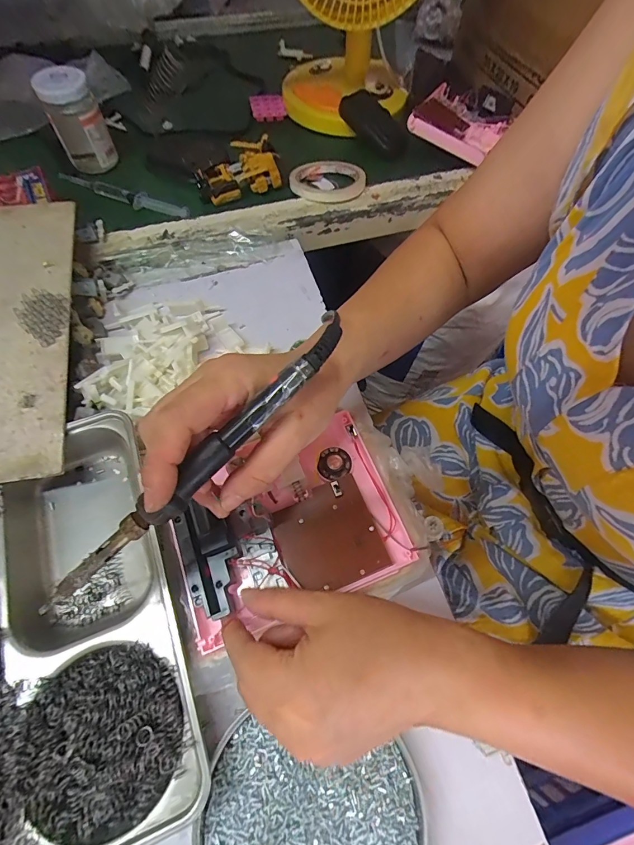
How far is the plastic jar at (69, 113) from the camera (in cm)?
49.6
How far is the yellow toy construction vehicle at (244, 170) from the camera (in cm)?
50.4
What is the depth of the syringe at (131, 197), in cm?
49.9
